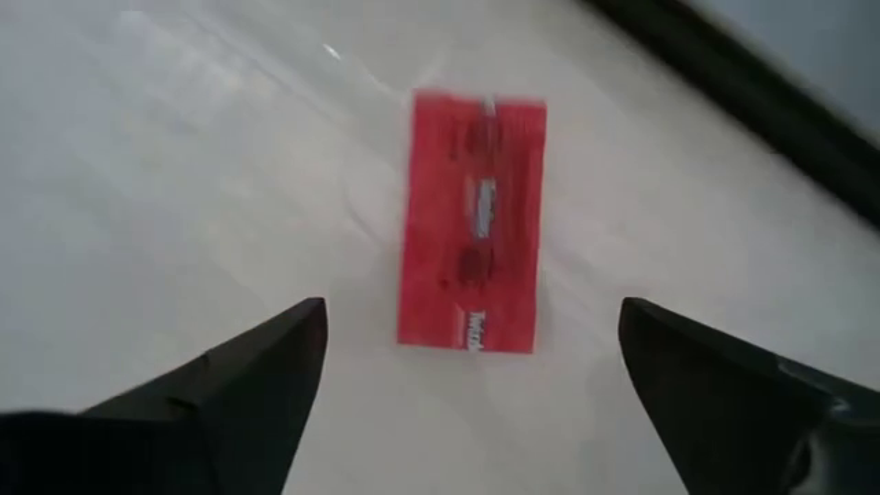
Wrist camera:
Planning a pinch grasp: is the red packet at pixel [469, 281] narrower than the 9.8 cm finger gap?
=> Yes.
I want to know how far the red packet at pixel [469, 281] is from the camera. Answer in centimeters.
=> 20.0 cm.
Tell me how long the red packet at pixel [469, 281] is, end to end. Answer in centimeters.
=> 11.6 cm.
